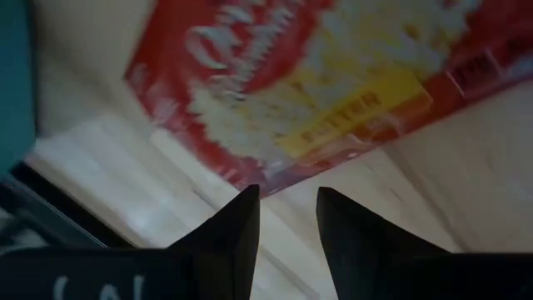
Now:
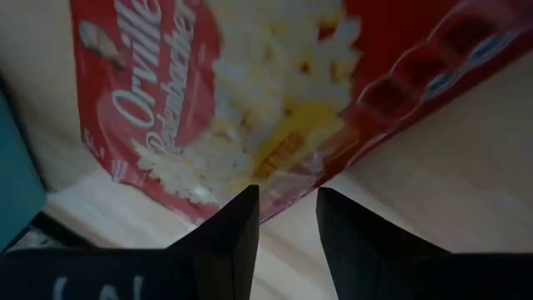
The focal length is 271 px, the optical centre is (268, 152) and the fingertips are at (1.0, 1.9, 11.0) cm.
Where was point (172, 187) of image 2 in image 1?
[216, 135]
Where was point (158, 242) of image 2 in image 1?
[157, 200]
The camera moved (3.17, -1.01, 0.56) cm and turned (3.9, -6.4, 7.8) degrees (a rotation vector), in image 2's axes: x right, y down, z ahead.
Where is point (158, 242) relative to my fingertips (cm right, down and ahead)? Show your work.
In image 1: (157, 200)
Lens distortion: small
Corrected for the turn = (157, 200) rotated by (-3.9, 6.4, -7.8) degrees = (198, 229)
Parallax in x = 198 - 158 = 40 px
Pixels from centre = 198 - 268 = -70 px
Depth = (focal length * move right - pixels from centre * move ahead) / parallax = (271 * 3.17 - (-70) * 0.56) / 40 = (859.07 - (-39.2)) / 40 = 898.27 / 40 = 22.5 cm
Right of the camera = (x - centre x) * depth / focal length = (158 - 268) * 22.5 / 271 = -9.1 cm
Down from the camera = (y - centre y) * depth / focal length = (242 - 152) * 22.5 / 271 = 7.5 cm
Offset = (right, down, depth) - fingertips = (-9.1, 7.5, 22.5) - (1.0, 1.9, 11.0) = (-10.1, 5.6, 11.5) cm
Between the fingers? no
